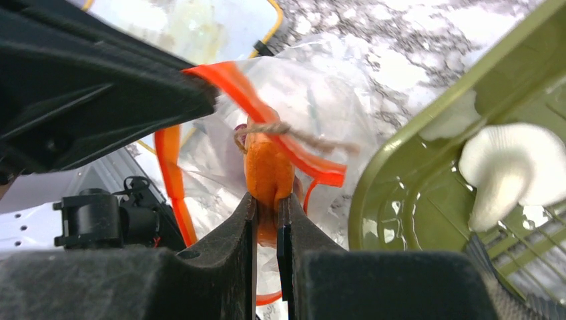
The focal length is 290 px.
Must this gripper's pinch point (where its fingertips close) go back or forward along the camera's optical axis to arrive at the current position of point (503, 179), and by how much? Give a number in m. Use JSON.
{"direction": "forward", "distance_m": 0.075}

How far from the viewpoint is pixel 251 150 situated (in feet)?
0.409

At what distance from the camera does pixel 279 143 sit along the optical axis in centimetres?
12.4

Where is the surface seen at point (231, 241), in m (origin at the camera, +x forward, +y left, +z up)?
(0.083, 0.016, -0.023)

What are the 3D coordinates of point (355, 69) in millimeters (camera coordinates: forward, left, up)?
(367, -89, 118)

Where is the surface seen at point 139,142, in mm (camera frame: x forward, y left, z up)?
(564, 286, 39)

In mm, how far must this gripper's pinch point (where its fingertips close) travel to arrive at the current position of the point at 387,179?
90

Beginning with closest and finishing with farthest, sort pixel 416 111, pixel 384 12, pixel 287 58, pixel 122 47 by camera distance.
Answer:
1. pixel 122 47
2. pixel 416 111
3. pixel 384 12
4. pixel 287 58

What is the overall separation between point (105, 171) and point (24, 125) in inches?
22.89

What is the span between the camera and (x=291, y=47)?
420 mm

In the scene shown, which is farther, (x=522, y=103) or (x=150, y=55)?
(x=522, y=103)

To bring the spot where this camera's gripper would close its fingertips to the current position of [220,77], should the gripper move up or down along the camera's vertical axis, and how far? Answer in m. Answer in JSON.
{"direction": "up", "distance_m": 0.051}

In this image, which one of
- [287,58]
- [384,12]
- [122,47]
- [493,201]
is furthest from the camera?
[287,58]

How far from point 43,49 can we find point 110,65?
1.9 cm

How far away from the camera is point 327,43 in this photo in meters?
0.391

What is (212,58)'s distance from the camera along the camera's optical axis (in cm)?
41.8

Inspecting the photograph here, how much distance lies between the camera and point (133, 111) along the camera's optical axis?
0.373 feet

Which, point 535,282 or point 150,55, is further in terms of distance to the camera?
point 535,282

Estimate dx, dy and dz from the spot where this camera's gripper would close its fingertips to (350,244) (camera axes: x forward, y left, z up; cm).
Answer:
(2.6, -4.6, -3.2)

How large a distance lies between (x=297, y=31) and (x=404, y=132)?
0.309m

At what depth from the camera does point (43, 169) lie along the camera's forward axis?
12.2 centimetres

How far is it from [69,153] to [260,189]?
85mm

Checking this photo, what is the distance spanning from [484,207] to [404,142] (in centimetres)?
12.5

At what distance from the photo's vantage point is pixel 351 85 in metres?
0.366

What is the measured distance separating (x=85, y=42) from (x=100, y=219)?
367 millimetres

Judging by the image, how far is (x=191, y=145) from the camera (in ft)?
1.521

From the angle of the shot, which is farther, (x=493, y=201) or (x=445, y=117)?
(x=493, y=201)
